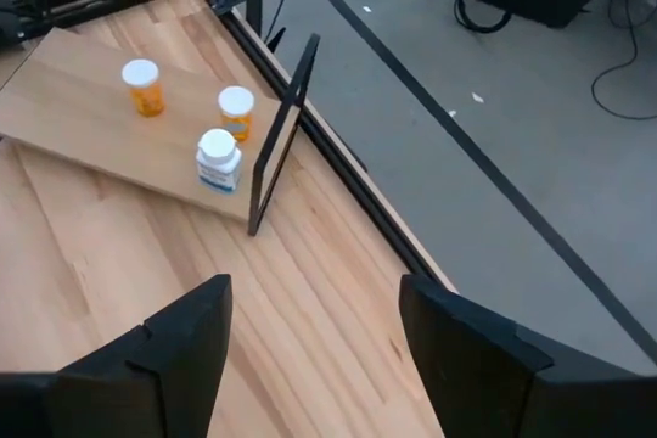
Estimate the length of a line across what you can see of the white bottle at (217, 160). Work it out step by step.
Physical span ≈ 5.2 cm
Edge pixels: (196, 157), (239, 163)
Span in pixels = √((239 - 196)² + (163 - 157)²) = 43 px
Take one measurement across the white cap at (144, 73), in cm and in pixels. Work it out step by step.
Physical span ≈ 4.5 cm
Edge pixels: (122, 73), (158, 73)
Span in pixels = 158 - 122 = 36 px
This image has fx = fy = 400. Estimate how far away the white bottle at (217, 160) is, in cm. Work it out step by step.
Depth = focal length × physical span / span in pixels = 400 × 5.2 / 43 = 48.4 cm
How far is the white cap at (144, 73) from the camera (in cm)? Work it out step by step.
Depth = focal length × physical span / span in pixels = 400 × 4.5 / 36 = 50.0 cm
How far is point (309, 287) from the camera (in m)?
0.528
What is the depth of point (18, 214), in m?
0.526
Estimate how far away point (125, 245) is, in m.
0.524
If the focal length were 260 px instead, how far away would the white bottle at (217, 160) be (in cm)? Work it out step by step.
Depth = focal length × physical span / span in pixels = 260 × 5.2 / 43 = 31.4 cm
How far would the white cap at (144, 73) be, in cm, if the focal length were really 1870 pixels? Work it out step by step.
Depth = focal length × physical span / span in pixels = 1870 × 4.5 / 36 = 233.8 cm
